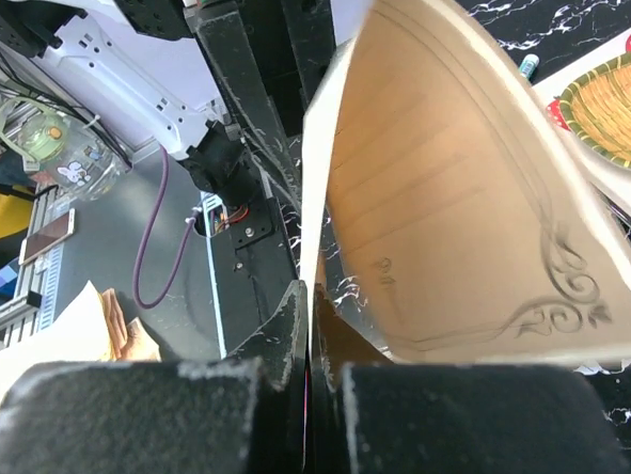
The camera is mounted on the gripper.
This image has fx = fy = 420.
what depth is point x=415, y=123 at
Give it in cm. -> About 13.9 cm.
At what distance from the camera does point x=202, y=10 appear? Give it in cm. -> The camera is 19.0 cm from point x=202, y=10.
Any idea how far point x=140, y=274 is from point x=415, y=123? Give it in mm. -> 670 mm
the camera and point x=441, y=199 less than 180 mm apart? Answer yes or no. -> yes
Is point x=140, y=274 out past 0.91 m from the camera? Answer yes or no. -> no
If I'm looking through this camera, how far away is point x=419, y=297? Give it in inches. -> Approximately 6.8 in.
